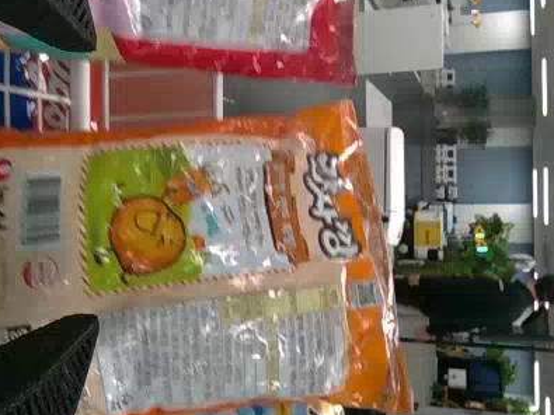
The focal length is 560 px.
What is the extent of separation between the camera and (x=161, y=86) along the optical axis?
337 millimetres

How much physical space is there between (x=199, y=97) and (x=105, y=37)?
0.071m

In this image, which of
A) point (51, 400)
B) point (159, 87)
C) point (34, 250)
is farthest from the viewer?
point (159, 87)

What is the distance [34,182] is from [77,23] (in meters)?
0.126

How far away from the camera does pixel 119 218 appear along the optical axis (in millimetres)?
257

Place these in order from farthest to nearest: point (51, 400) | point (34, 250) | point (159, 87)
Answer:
point (159, 87)
point (34, 250)
point (51, 400)

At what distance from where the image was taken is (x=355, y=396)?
27.2cm

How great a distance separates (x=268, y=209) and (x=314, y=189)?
26mm

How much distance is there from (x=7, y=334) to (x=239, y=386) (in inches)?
4.04

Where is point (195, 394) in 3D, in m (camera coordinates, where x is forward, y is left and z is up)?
(0.262, 0.037, -0.086)

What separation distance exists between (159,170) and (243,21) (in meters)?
0.095

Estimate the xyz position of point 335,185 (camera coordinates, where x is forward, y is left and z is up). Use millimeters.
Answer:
(282, -30, 11)

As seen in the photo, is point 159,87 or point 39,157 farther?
point 159,87

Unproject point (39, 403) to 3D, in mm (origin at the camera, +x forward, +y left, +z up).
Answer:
(119, 49, -41)

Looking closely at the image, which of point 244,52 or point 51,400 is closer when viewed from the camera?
point 51,400

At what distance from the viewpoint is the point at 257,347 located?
26.0cm

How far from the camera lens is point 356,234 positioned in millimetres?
276

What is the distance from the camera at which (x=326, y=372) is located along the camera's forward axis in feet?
0.866

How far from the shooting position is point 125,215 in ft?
0.845

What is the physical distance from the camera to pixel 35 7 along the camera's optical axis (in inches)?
5.42

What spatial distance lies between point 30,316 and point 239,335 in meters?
0.090

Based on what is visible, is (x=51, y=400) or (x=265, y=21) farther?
(x=265, y=21)

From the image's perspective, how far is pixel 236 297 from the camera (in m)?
0.259
